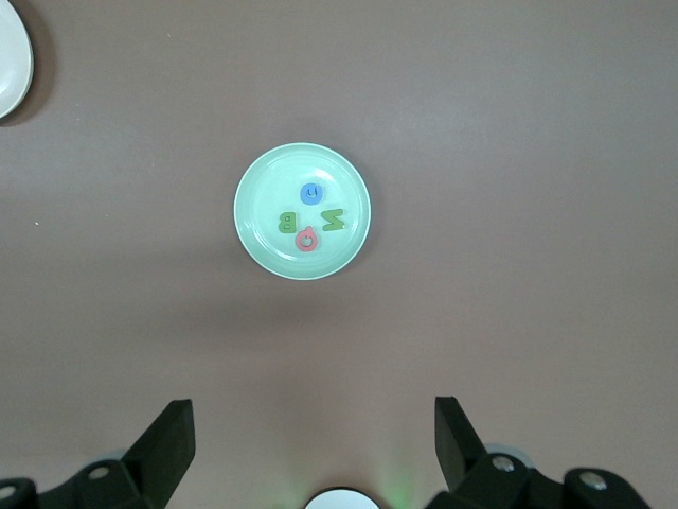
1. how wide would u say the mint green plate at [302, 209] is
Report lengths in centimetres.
My estimate is 19.7 cm.
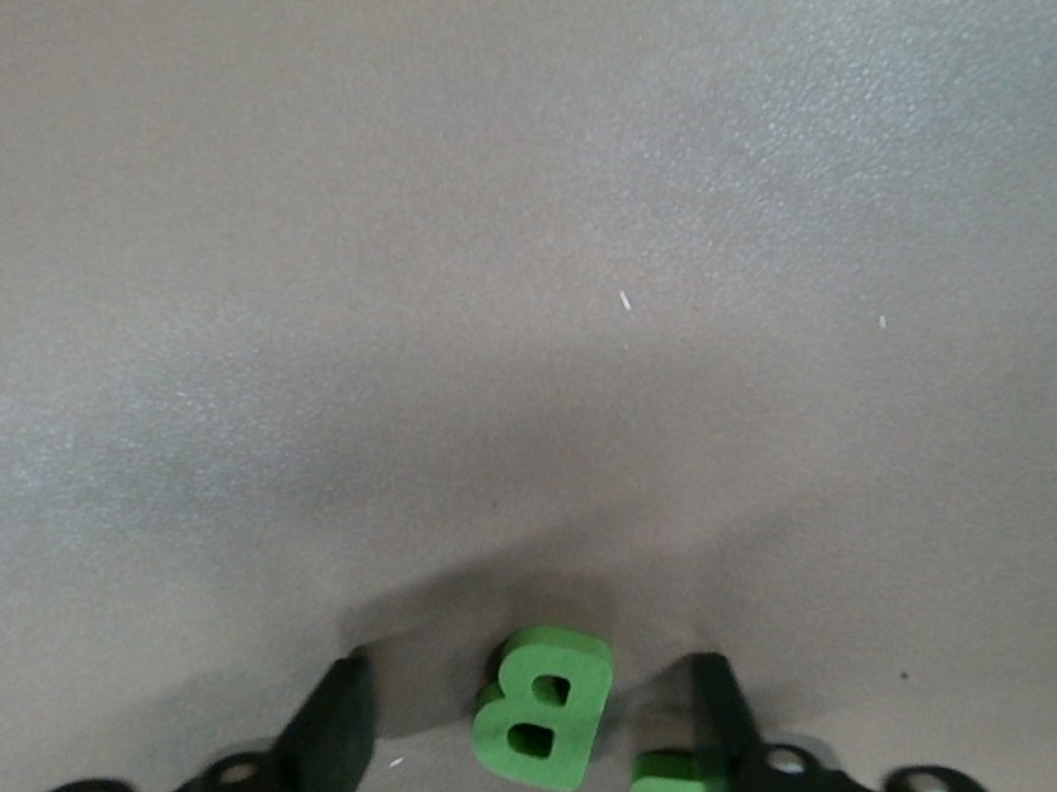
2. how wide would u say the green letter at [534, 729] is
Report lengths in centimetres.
My estimate is 2.4 cm.
